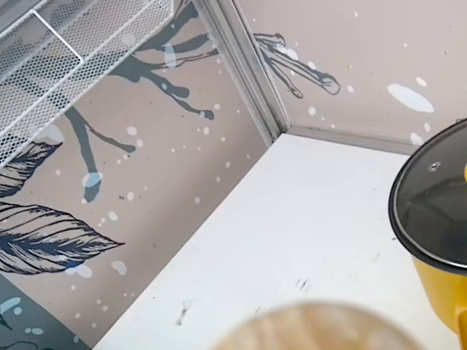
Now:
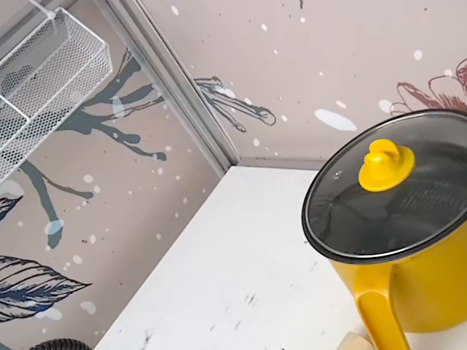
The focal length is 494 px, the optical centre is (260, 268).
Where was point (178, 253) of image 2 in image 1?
[220, 221]
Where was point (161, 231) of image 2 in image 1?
[201, 195]
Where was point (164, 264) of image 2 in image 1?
[204, 232]
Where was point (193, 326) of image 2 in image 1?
[236, 305]
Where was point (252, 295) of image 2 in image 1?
[304, 280]
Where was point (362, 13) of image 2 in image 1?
out of view
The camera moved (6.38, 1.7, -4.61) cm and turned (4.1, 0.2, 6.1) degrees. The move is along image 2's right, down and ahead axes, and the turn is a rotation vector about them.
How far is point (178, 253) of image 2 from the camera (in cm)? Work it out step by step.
In image 1: (220, 221)
Lens distortion: small
With the camera's turn undone = (220, 221) rotated by (-4.1, -0.2, -6.1) degrees = (216, 261)
Disparity in x = 216 − 178 = 38 px
Pixels from centre = 216 − 260 = -44 px
Depth = (focal length × move right − pixels from centre × move ahead) ÷ disparity = (494 × 6.38 − (-44) × (-4.61)) ÷ 38 = (3151.72 − 202.84) ÷ 38 = 2948.88 ÷ 38 = 77.6 cm
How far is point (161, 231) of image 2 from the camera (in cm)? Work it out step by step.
In image 1: (201, 195)
Lens distortion: small, but non-square pixels can throw off triangulation
Estimated depth ≈ 87.3 cm
